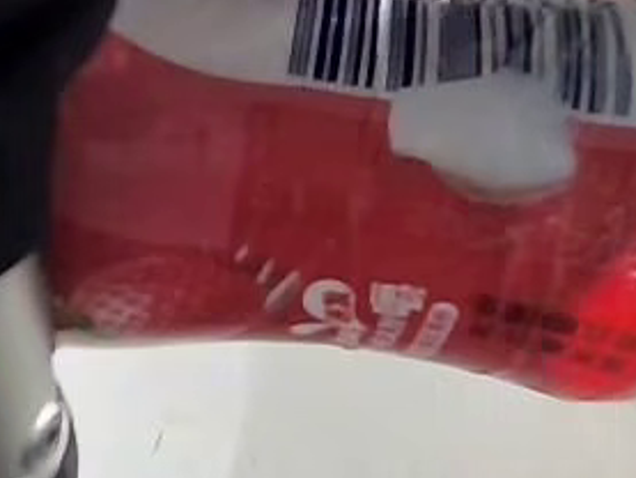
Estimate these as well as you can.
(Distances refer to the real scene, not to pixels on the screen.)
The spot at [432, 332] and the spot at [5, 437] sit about 2.1 in from each other.
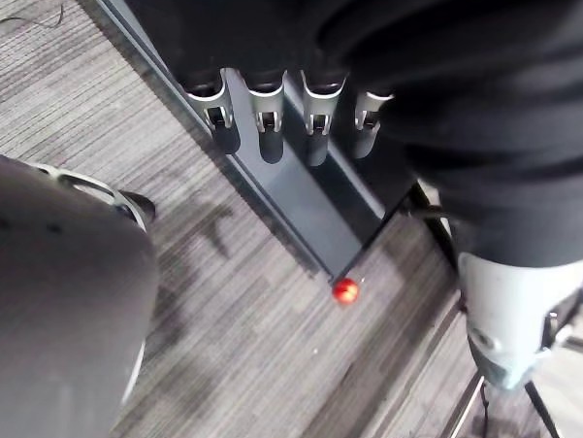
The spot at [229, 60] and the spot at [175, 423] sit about 26.8 in from each other.
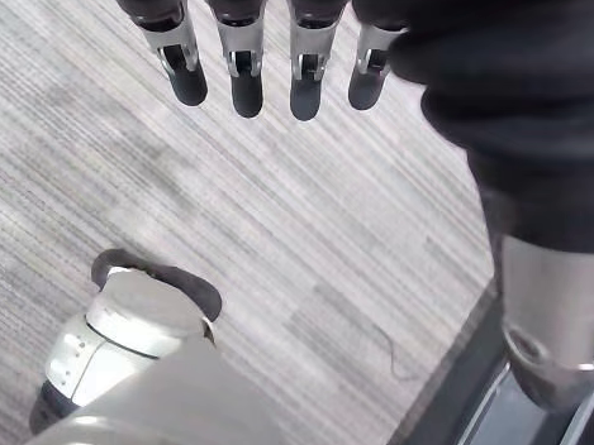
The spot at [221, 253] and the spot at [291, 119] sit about 9.2 in from each other.
